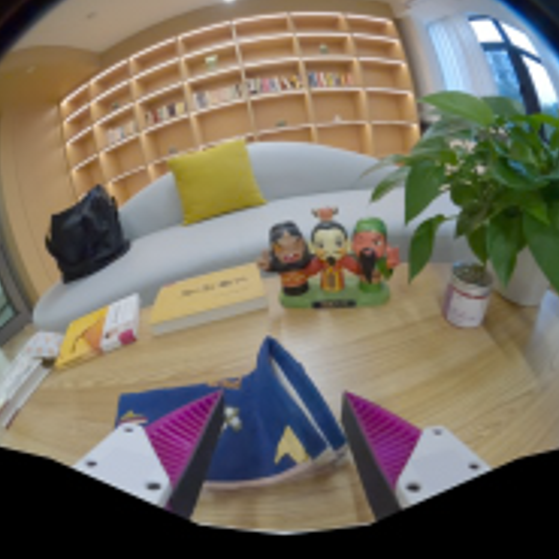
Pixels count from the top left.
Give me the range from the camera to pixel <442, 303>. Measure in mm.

355 millimeters

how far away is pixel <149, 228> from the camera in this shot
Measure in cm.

124.3 centimeters

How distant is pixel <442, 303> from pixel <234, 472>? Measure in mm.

367 millimeters

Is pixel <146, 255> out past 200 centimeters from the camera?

no

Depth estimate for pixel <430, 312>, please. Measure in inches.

13.6 inches

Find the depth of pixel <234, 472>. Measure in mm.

193 millimeters

